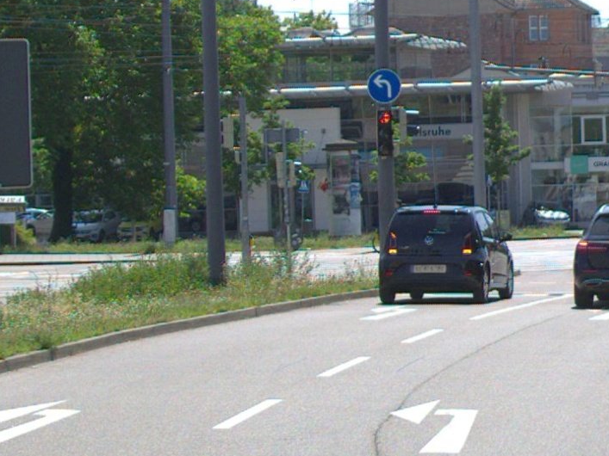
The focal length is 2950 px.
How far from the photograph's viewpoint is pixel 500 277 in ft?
144

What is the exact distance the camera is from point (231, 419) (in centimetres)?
2147

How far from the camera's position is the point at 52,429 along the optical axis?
20.7m

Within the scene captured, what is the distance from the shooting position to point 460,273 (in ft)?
143

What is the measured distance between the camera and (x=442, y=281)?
43800 mm

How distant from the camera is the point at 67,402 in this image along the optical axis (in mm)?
23695

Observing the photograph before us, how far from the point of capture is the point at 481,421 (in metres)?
21.2

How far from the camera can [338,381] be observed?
2589 centimetres

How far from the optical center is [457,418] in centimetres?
2164
